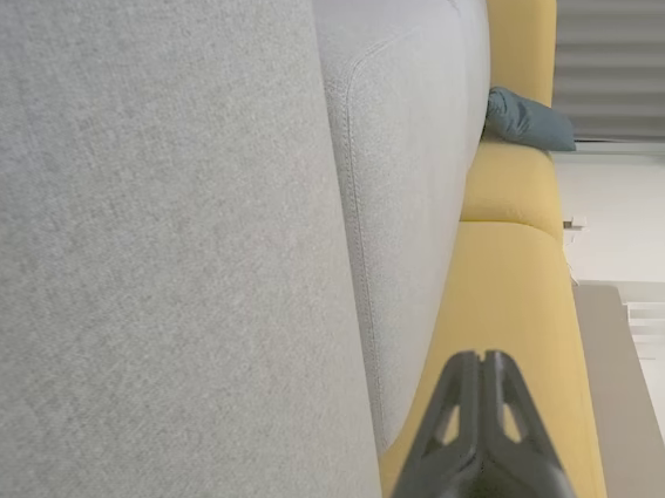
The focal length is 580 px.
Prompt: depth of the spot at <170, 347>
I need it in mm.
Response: Its depth is about 221 millimetres.

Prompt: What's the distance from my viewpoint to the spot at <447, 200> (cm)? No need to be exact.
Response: It's roughly 112 centimetres from the lens.

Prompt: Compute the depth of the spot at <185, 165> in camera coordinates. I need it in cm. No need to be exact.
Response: The camera is 24 centimetres from the spot at <185, 165>.

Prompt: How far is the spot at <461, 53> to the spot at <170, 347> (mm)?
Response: Roughly 1333 millimetres in a straight line.

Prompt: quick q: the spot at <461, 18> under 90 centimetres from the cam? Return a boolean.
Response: false

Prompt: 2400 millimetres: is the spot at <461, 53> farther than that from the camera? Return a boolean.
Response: false

